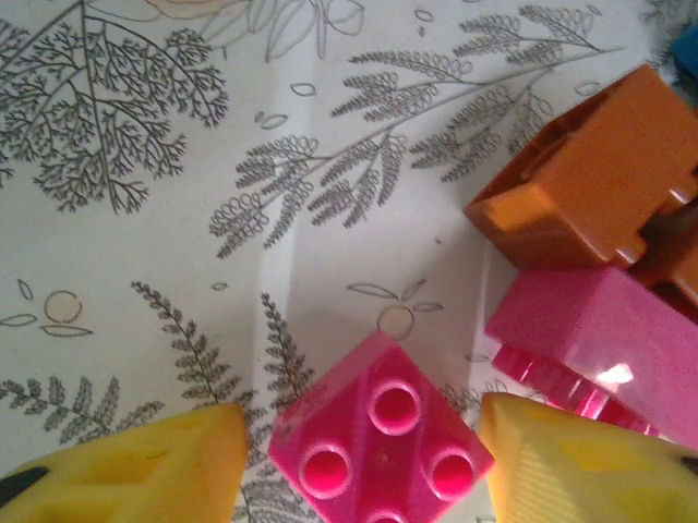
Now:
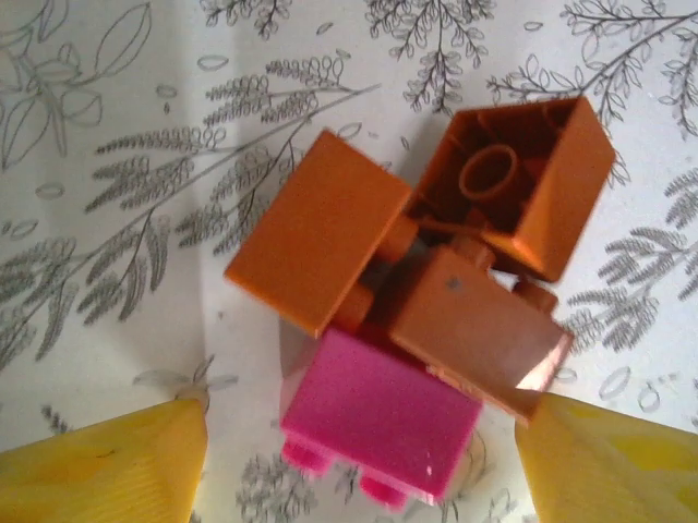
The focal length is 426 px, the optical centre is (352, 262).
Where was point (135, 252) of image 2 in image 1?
[370, 164]
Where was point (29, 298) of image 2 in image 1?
[268, 187]
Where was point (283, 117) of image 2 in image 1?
[527, 62]
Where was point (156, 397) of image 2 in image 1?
[364, 307]
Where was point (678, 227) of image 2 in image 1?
out of view
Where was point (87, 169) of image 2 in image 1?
[340, 75]
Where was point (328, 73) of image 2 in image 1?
[577, 27]
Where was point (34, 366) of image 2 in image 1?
[261, 252]
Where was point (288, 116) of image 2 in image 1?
[533, 62]
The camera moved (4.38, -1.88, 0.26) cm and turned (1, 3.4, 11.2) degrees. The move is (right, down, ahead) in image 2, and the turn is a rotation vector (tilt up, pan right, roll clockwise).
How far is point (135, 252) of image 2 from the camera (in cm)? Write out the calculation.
In image 1: (370, 164)
Lens distortion: small
With the camera's turn undone = (370, 164) rotated by (-1, -3.4, -11.2) degrees = (326, 173)
Disparity in x = 326 - 135 = 191 px
Pixels from centre = 326 - 352 = -26 px
Depth = (focal length · move right - pixels from centre · move ahead) / disparity = (426 · 4.38 - (-26) · 0.26) / 191 = (1865.88 - (-6.76)) / 191 = 1872.64 / 191 = 9.8 cm
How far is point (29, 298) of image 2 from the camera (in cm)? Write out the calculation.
In image 1: (268, 187)
Lens distortion: small
With the camera's turn undone = (268, 187) rotated by (-1, -3.4, -11.2) degrees = (229, 214)
Disparity in x = 229 - 29 = 200 px
Pixels from centre = 229 - 352 = -123 px
Depth = (focal length · move right - pixels from centre · move ahead) / disparity = (426 · 4.38 - (-123) · 0.26) / 200 = (1865.88 - (-31.98)) / 200 = 1897.86 / 200 = 9.5 cm
